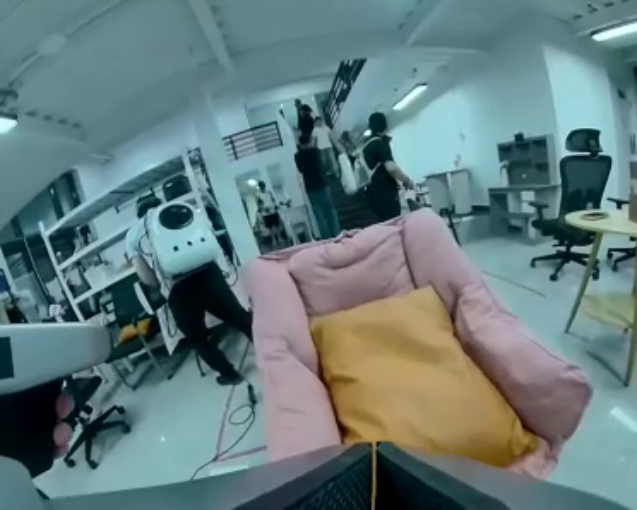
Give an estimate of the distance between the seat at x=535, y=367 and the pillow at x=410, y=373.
25.5 centimetres
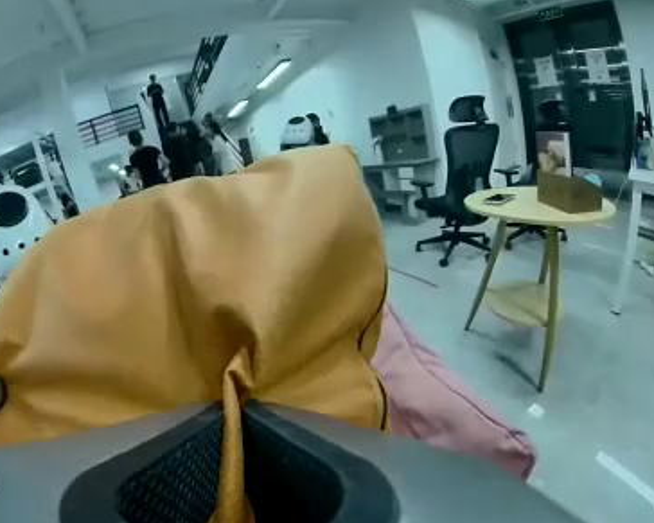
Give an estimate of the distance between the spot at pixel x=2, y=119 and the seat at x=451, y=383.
533.3 centimetres
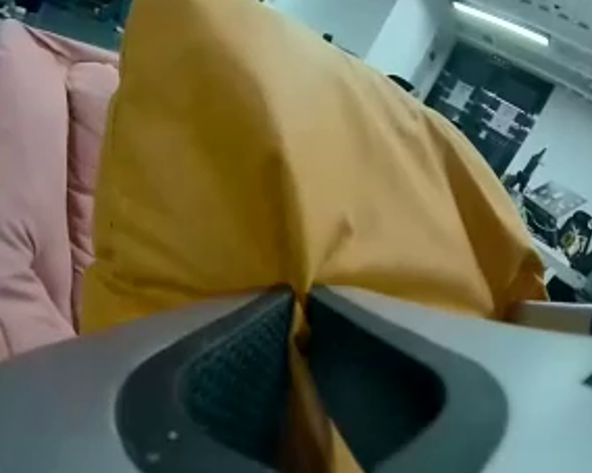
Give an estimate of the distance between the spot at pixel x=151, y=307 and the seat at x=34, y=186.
30.6 centimetres
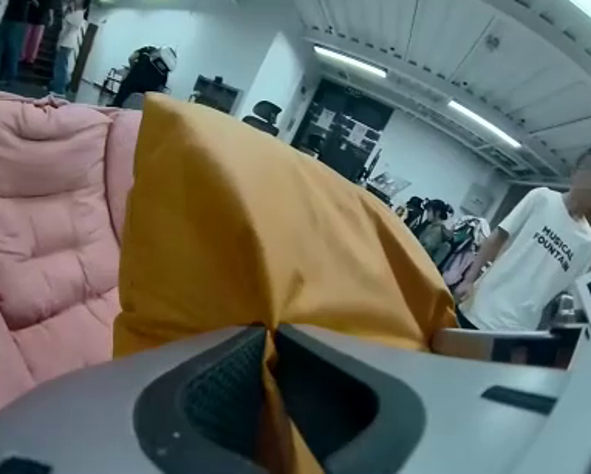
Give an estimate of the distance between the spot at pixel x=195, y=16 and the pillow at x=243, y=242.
453.0 centimetres
